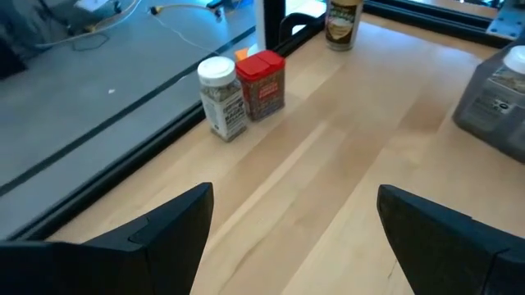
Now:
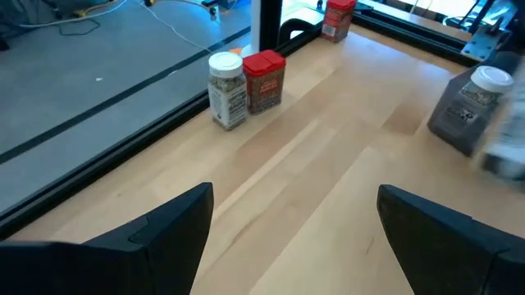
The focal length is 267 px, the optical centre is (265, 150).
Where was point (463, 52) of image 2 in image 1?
[488, 31]
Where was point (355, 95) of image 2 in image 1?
[367, 91]
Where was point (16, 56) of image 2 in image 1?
[34, 75]
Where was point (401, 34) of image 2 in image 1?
[415, 17]
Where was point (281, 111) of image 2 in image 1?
[285, 116]
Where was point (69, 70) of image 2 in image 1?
[82, 84]
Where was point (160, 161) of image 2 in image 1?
[156, 181]
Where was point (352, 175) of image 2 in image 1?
[368, 184]
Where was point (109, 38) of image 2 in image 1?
[119, 50]
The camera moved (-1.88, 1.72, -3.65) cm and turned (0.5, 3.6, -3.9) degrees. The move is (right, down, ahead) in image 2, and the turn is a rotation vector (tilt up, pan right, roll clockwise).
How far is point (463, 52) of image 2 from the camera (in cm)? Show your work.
Same point in image 1: (488, 31)
Lens distortion: small
Without the rotation = (488, 31) rotated by (-0.5, -3.6, 3.9) degrees = (467, 54)
Disparity in x = 467 - 463 = 4 px, too small to triangulate
Depth by eye ≈ 56.6 cm
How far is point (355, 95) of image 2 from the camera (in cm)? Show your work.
Same point in image 1: (367, 91)
Lens distortion: small
Without the rotation = (367, 91) rotated by (-0.5, -3.6, 3.9) degrees = (352, 101)
Disparity in y = 101 - 95 = 6 px, too small to triangulate
Depth by eye ≈ 48.8 cm
